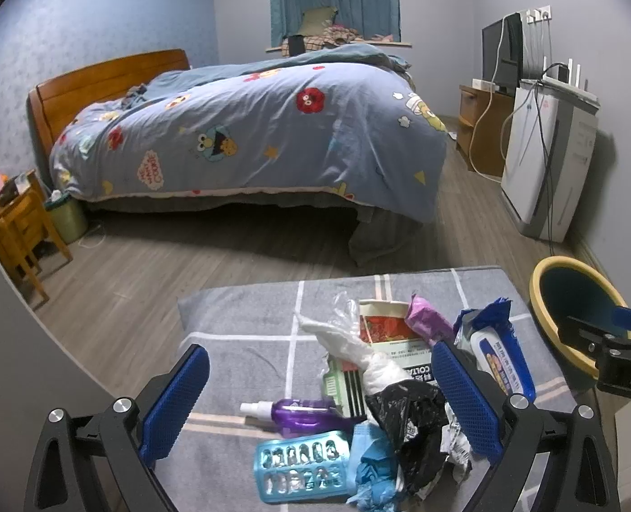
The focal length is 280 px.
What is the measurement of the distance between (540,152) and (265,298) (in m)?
1.033

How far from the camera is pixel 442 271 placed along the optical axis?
424mm

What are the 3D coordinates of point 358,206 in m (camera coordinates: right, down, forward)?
(0.113, -0.131, 0.721)

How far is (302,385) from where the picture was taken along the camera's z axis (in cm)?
29.8

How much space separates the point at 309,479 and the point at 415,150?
2.170ft

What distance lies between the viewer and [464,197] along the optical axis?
1132 millimetres

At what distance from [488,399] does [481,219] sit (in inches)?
44.35

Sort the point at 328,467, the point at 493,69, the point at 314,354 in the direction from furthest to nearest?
the point at 493,69, the point at 314,354, the point at 328,467

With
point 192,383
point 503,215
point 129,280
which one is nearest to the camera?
point 192,383

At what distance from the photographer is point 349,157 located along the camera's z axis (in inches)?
25.42

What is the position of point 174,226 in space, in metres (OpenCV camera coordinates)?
(-0.602, -0.132, 1.077)

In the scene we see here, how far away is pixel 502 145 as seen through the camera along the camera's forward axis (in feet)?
3.962

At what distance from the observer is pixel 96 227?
1.197m

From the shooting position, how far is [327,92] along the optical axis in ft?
2.033

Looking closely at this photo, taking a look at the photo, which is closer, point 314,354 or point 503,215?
point 314,354

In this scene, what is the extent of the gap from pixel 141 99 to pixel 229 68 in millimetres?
634

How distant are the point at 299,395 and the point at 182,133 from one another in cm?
85.9

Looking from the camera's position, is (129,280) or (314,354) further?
(129,280)

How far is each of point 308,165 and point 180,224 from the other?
68.0cm

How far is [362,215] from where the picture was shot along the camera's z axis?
729 millimetres

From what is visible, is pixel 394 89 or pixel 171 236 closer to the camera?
pixel 394 89

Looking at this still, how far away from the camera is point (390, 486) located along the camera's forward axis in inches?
5.96

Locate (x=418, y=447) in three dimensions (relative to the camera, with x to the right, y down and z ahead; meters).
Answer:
(0.070, 0.131, 0.148)
